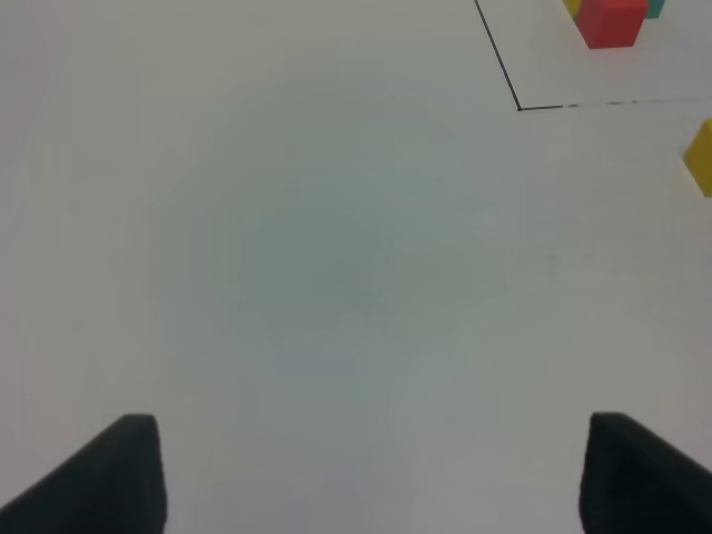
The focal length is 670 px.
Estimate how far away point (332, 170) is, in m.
0.489
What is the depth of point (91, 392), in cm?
37.9
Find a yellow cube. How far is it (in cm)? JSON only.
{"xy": [698, 158], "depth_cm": 49.6}
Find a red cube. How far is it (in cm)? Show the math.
Position in the image: (609, 22)
Edge pixels: (577, 24), (641, 24)
Apparent size = 641 - 577 = 64 px
Real size ≈ 5.4 cm
Distance = focal length · real size / apparent size = 670 · 5.4 / 64 = 56.5 cm
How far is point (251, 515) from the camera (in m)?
0.340
